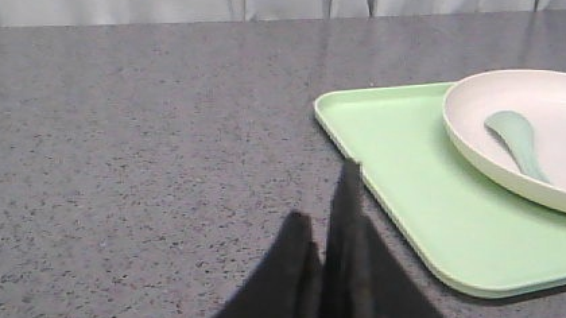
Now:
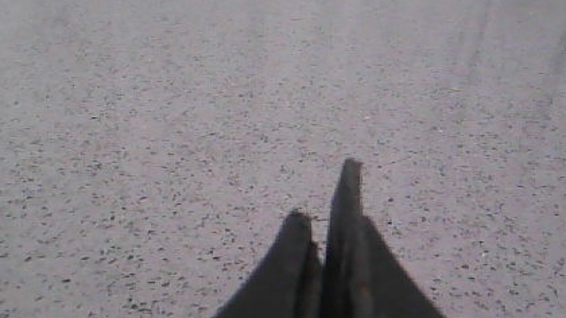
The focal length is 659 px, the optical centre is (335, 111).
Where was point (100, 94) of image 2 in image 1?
out of view
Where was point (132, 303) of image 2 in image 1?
out of view
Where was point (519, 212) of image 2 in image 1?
out of view
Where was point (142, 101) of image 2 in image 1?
out of view
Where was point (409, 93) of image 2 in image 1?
[149, 196]
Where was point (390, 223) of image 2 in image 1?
out of view
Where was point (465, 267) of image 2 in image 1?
out of view
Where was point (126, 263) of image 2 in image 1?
out of view
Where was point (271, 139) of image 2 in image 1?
out of view
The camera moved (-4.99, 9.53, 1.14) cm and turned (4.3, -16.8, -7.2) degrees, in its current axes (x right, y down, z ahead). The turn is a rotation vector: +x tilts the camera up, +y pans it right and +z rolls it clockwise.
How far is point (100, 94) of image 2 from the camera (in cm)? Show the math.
Match in image 1: out of view, so can't triangulate
Depth ≈ 40.0 cm
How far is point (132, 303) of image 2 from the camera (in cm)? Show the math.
Match in image 1: out of view, so can't triangulate
Depth ≈ 23.3 cm
